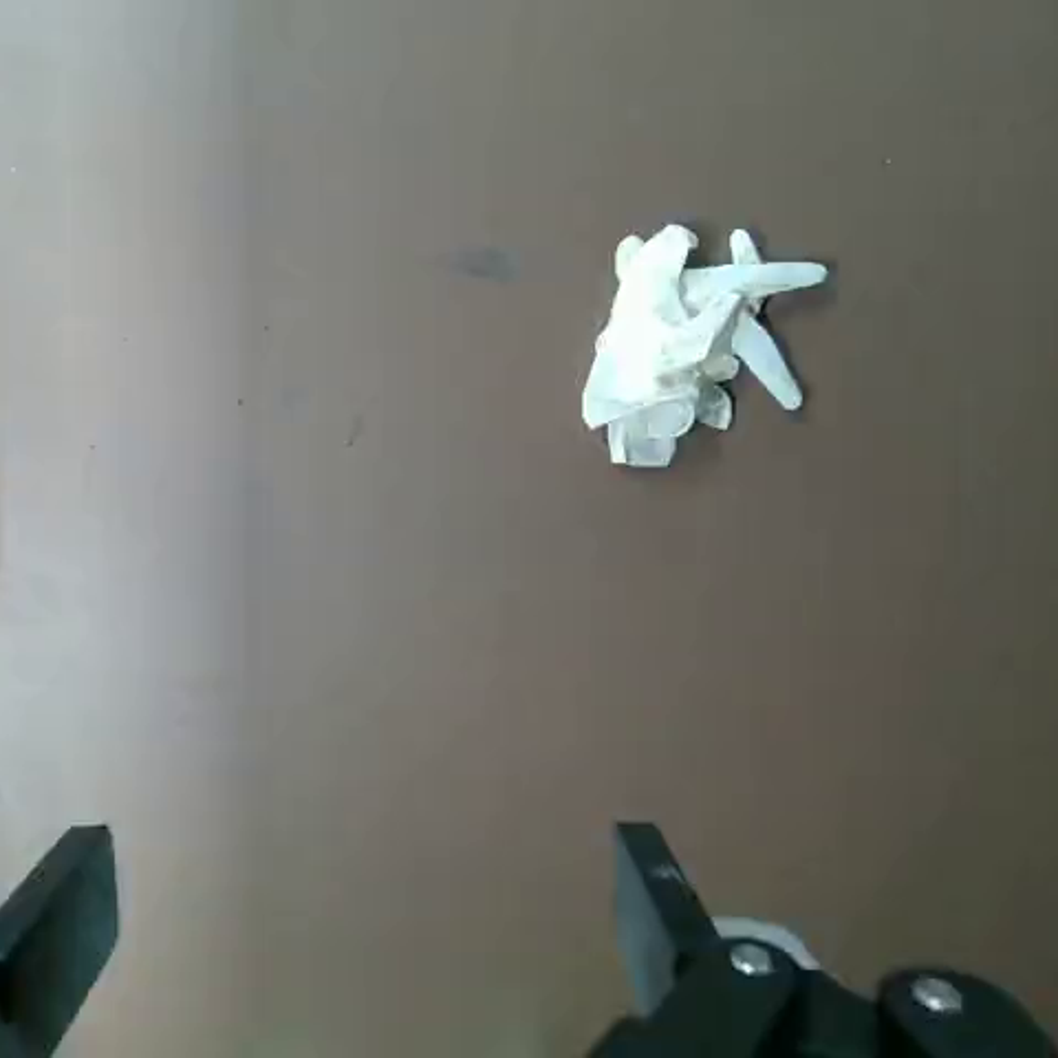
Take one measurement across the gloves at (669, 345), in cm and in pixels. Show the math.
Physical size ≈ 13.1 cm
Opposite edges: (600, 332), (791, 368)
Size in the image = sqrt((791 - 600)^2 + (368 - 332)^2) = 194 px
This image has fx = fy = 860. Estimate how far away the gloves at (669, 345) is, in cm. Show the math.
Depth = focal length * physical size / size in the image = 860 * 13.1 / 194 = 58.1 cm
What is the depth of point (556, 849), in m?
0.630
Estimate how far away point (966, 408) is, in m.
0.580
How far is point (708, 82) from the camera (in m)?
0.570
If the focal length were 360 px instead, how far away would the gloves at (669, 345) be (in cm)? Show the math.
Depth = focal length * physical size / size in the image = 360 * 13.1 / 194 = 24.3 cm
